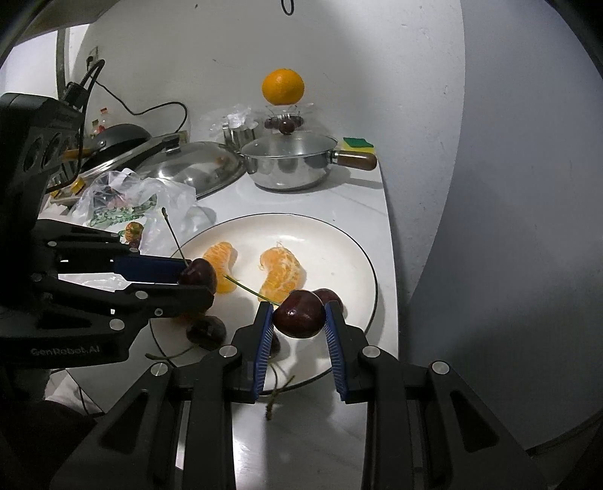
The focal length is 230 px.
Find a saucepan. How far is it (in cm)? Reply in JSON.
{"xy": [298, 160], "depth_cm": 32.1}
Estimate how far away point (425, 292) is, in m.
0.50
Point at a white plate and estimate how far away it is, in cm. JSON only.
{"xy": [334, 262], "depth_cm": 21.5}
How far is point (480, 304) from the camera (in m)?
0.25
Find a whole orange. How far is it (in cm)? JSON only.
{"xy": [283, 87], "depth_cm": 40.1}
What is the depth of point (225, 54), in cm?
48.4
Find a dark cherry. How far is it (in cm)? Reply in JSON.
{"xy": [300, 317], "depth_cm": 11.0}
